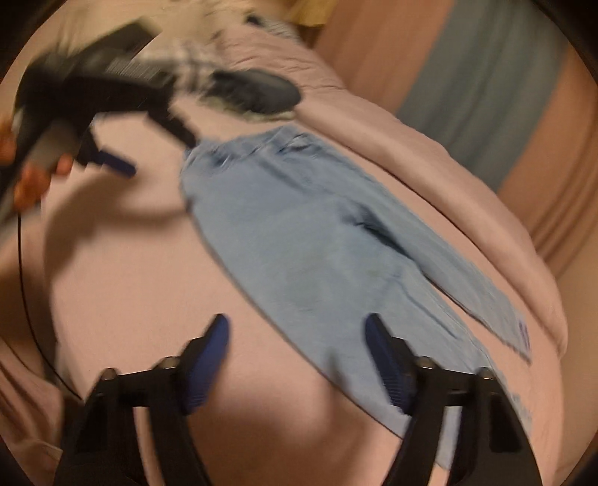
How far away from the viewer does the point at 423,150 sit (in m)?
0.77

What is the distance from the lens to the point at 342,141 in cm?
58.5

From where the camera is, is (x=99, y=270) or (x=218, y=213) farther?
(x=218, y=213)

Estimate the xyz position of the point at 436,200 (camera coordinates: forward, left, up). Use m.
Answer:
(0.499, -0.350, 0.136)

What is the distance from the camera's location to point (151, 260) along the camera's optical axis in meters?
0.15

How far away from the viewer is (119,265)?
0.14 meters

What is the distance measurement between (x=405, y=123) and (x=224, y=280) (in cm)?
139.6

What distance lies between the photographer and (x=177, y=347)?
120 millimetres

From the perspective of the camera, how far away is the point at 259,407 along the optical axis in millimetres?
113

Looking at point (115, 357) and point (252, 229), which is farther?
point (252, 229)

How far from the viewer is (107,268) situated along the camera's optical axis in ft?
0.43

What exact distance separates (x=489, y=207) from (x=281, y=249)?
2.481 ft

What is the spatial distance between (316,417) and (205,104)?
0.71 meters

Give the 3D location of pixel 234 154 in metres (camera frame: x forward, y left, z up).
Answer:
(0.306, 0.093, 0.145)

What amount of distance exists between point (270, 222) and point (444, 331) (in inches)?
9.03

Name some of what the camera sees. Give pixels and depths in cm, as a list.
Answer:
- pants (307, 239): 23.4 cm

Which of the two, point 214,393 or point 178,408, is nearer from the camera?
point 178,408

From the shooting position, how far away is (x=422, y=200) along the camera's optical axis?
515mm
